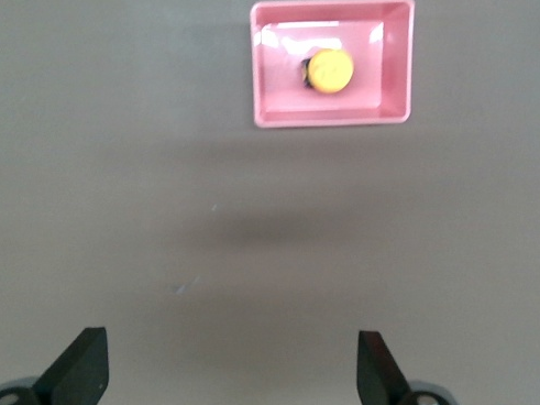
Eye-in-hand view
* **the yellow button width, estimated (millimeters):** 41
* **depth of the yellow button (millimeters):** 376
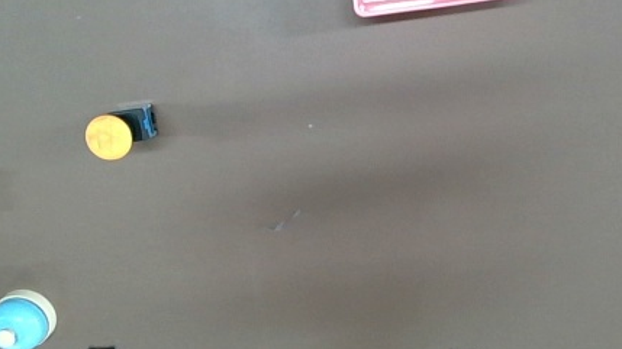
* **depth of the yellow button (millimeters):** 469
